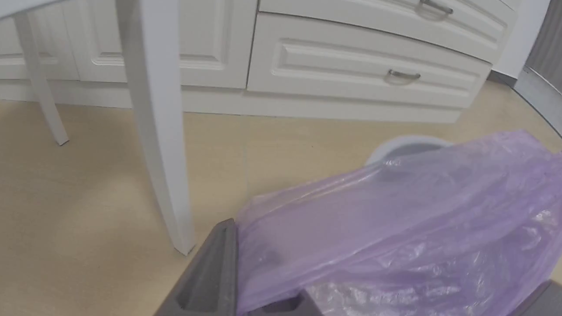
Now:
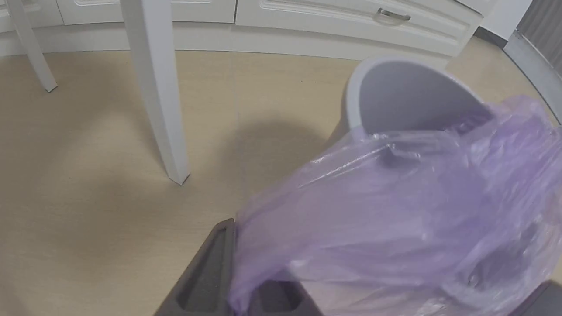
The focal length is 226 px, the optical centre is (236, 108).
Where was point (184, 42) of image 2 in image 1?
[194, 105]
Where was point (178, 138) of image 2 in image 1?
[186, 217]
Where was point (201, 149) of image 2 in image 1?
[209, 220]
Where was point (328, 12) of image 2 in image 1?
[339, 76]
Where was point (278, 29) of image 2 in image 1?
[289, 94]
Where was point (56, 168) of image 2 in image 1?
[61, 226]
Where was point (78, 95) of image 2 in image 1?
[88, 152]
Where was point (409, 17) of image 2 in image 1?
[419, 75]
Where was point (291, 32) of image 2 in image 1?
[302, 97]
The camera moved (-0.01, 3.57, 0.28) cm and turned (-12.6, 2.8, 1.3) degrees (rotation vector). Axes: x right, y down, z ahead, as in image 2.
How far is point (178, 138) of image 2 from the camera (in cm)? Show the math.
Match in image 1: (186, 217)
Lens distortion: too large to triangulate
Depth ≈ 24.9 cm
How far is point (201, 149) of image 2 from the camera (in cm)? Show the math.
Match in image 1: (209, 220)
Lens distortion: too large to triangulate
Depth ≈ 37.4 cm
